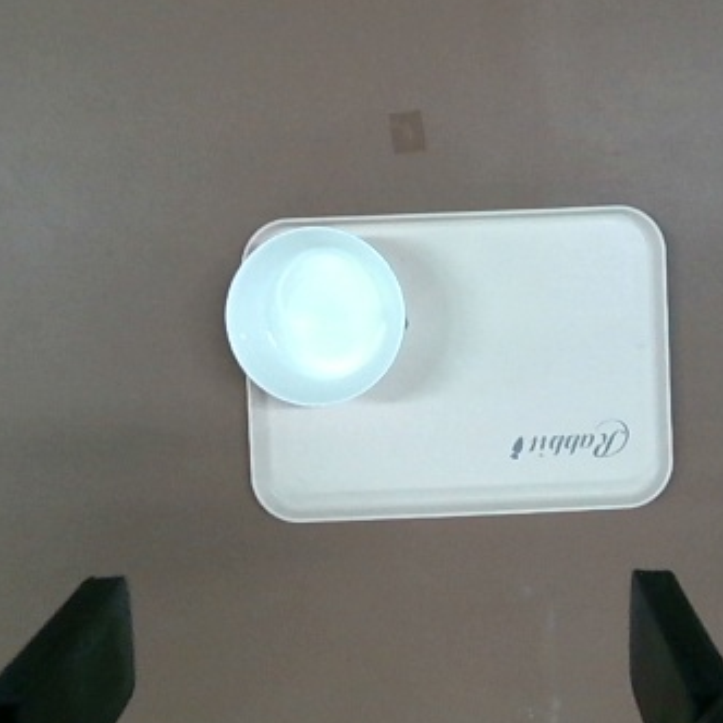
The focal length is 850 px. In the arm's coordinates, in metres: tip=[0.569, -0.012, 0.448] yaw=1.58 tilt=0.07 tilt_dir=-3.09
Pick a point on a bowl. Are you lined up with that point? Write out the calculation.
Bowl: at (316, 310)
Spot straight below the gripper: (427, 343)
Gap right in the image ≈ -0.077 m
Gap up in the image ≈ 0.027 m
Image right, in the arm's axes = (cos(yaw), sin(yaw)) = (cos(1.58), sin(1.58)) = (-0.009, 1.000)
Image up, in the arm's axes = (-sin(yaw), cos(yaw)) = (-1.000, -0.009)
Move = gap right × image right + gap up × image up = -0.077 × (-0.009, 1.000) + 0.027 × (-1.000, -0.009) = (-0.026, -0.077) m
Goal = tip + move = (0.569, -0.012) + (-0.026, -0.077) = (0.543, -0.089) m
Distance to move = √((-0.026)² + (-0.077)²) = 0.081 m
Lined up (within 0.02 m)? 0.081 ≥ 0.02, so no
